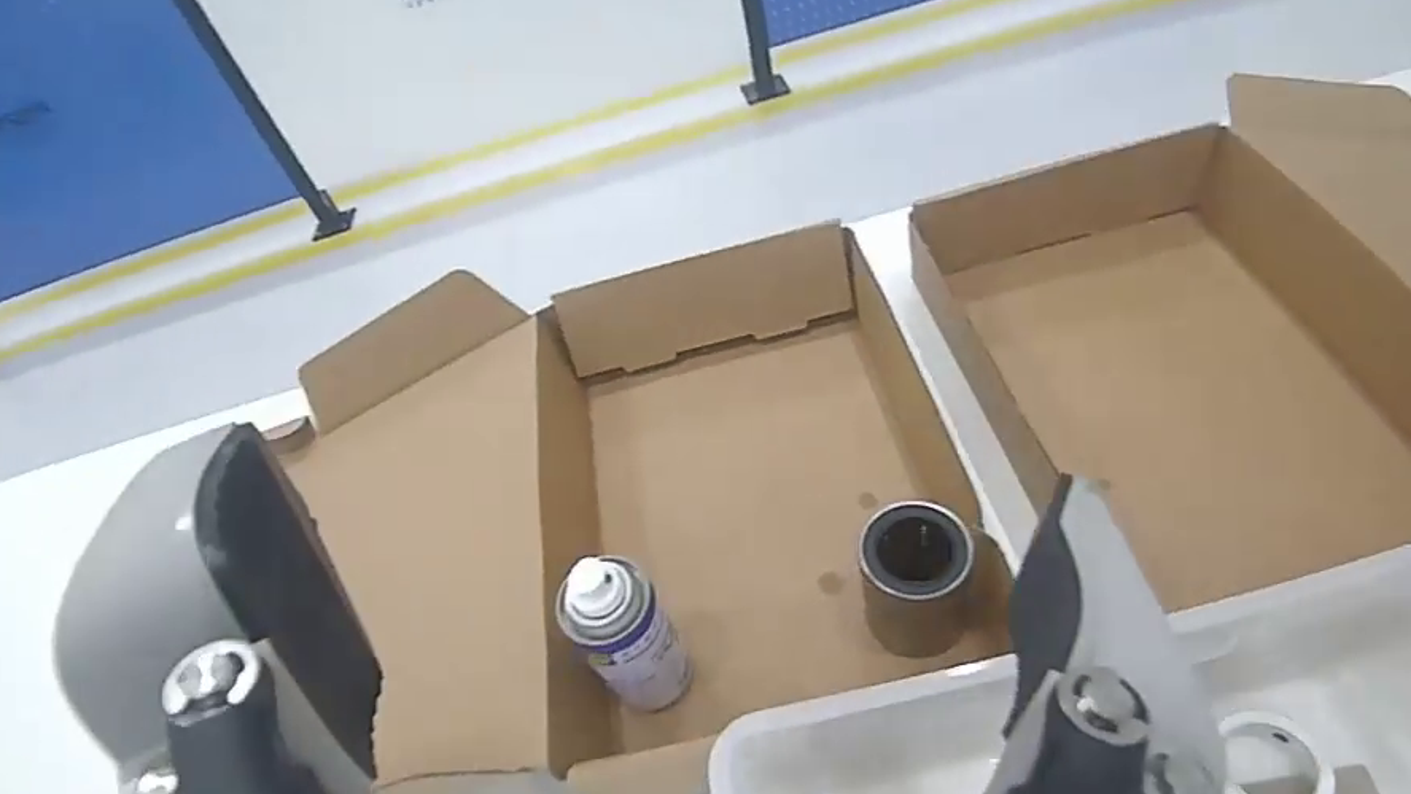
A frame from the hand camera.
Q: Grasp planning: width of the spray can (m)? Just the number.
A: 0.043
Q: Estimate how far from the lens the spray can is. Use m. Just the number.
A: 0.335
